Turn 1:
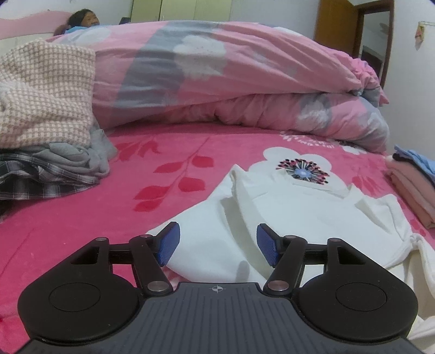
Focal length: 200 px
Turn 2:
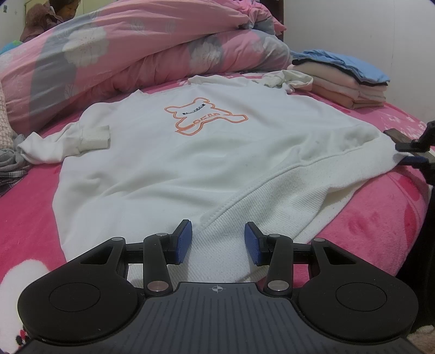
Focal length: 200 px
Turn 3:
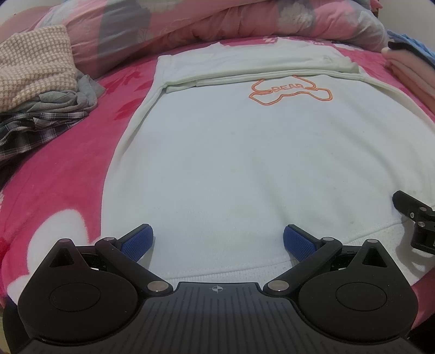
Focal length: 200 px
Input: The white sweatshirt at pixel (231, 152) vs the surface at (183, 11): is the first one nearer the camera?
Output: Yes
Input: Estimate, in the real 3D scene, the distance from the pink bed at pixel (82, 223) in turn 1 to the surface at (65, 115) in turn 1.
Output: 8.1 inches
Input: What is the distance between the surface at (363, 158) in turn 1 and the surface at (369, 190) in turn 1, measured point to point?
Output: 9.3 inches
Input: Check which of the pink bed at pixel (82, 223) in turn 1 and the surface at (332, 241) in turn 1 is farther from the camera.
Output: The pink bed at pixel (82, 223) in turn 1
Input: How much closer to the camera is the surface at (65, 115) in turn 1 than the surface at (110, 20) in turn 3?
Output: 2.1 inches
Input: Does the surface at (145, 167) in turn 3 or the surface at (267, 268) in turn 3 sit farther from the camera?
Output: The surface at (145, 167) in turn 3
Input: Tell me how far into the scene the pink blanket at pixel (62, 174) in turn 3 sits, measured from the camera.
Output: 8.2 inches
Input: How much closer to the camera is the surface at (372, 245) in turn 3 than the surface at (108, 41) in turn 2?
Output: 12.1 inches
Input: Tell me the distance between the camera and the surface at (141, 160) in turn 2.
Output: 9.6 inches
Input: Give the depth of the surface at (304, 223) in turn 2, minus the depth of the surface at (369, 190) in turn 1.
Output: -10.3 inches
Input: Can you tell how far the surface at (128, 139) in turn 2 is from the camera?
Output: 11.9 inches
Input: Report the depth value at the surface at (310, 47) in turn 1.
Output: 17.3 inches
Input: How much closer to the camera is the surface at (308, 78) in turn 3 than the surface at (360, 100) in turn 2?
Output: 5.1 inches
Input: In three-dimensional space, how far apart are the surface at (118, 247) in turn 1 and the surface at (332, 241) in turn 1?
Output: 4.1 inches
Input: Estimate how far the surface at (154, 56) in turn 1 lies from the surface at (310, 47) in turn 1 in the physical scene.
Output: 16.3 inches
